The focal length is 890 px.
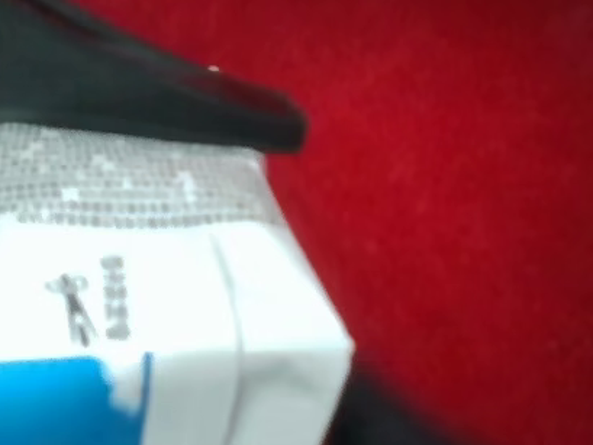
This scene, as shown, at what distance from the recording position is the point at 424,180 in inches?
13.34

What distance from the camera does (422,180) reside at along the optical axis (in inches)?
13.35

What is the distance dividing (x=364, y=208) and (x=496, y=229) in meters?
0.051

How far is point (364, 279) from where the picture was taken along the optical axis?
1.154ft

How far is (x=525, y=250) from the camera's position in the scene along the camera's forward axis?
1.078ft

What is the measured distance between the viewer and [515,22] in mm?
320

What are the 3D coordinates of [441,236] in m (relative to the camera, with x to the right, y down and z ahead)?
(0.055, 0.005, 0.339)

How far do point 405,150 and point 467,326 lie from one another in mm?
71

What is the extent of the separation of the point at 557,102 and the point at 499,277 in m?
0.067

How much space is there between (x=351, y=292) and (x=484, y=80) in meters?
0.096

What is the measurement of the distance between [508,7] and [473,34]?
1.5 cm

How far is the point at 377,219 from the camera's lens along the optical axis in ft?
1.138

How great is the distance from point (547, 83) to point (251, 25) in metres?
0.116

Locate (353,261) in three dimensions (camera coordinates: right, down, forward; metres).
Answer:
(0.022, 0.015, 0.352)

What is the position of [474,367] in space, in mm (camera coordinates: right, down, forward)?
(67, 54, 338)

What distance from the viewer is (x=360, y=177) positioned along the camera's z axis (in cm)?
34.7

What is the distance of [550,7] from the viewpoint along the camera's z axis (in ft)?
1.035

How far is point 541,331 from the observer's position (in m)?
0.328
